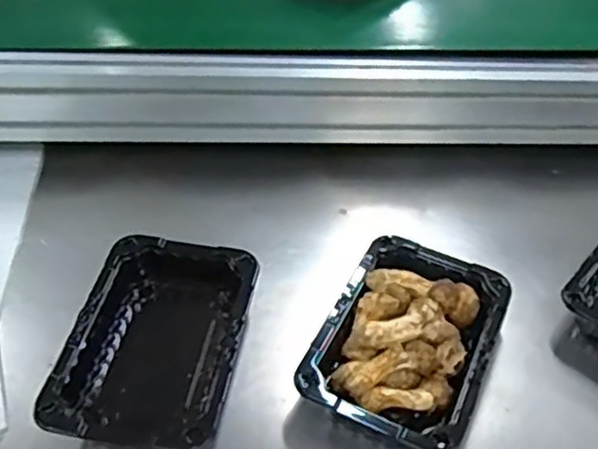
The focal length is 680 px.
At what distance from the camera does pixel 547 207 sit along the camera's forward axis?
74.9cm

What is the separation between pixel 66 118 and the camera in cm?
68.9

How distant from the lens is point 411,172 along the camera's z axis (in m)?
0.754

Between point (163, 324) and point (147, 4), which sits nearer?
point (163, 324)

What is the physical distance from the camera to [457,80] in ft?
2.281

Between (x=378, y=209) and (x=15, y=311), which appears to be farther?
(x=378, y=209)

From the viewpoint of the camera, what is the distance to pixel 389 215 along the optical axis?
0.736 metres

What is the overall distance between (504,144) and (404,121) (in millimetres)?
119

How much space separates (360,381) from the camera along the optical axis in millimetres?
514

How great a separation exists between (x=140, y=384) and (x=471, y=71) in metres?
0.438

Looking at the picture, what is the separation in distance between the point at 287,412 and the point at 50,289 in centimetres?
25.0

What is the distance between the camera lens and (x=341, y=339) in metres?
0.556

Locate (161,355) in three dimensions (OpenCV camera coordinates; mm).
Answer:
(-114, 108, 569)

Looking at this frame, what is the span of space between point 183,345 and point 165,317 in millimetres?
41

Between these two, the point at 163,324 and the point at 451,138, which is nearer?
the point at 163,324

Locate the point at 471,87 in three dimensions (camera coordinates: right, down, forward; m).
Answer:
(0.179, -0.142, 0.699)

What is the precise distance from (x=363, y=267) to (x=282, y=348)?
9.8 cm

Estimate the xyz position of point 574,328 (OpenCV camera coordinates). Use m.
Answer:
(0.240, 0.090, 0.592)

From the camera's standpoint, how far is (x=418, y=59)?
0.688 m

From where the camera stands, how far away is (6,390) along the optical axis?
20.67 inches

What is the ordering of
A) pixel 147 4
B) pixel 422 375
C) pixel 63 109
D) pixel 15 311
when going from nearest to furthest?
1. pixel 422 375
2. pixel 15 311
3. pixel 63 109
4. pixel 147 4

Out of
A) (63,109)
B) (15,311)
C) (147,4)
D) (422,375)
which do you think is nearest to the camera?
(422,375)

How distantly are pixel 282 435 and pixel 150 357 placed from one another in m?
0.134
